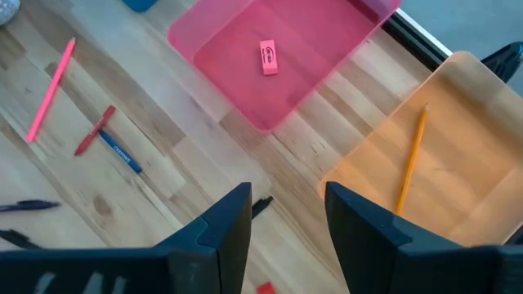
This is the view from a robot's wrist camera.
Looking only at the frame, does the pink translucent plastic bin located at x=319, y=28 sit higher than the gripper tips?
yes
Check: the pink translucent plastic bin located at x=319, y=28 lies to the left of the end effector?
no
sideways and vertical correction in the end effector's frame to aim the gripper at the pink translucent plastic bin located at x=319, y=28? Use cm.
6.8cm to the right, 8.4cm up
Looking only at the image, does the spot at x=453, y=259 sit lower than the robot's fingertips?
yes
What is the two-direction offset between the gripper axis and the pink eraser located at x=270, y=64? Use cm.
0.6cm to the left, 3.4cm up
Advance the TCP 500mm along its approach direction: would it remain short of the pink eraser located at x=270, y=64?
no
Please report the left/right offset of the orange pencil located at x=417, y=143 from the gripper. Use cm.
19.7cm to the right
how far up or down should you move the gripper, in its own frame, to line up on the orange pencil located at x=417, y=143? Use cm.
6.7cm down
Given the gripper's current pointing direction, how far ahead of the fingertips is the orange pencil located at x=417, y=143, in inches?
9.8in
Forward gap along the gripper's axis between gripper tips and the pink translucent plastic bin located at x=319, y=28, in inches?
13.4in
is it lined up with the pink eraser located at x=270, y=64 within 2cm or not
no
